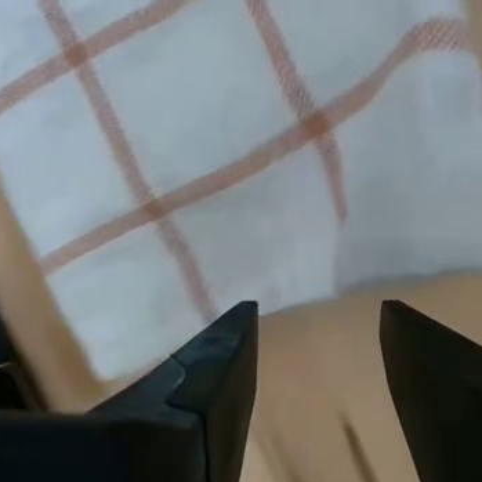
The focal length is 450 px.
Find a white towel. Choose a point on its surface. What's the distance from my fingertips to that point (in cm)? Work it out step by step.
Where the fingertips would meet: pixel (324, 326), depth ≈ 10.9 cm
White towel: pixel (242, 142), depth ≈ 17.8 cm
Ahead = object depth − fingertip depth = 17.8 − 10.9 = 6.9 cm
Right of the fingertips ≈ -2.6 cm
Down from the fingertips ≈ -6.1 cm
Distance = √(ahead² + right² + down²) = √(6.9² + (-2.6)² + (-6.1)²) = 9.6 cm
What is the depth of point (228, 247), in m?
0.186
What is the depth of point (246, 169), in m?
0.179
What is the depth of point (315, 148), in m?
0.173
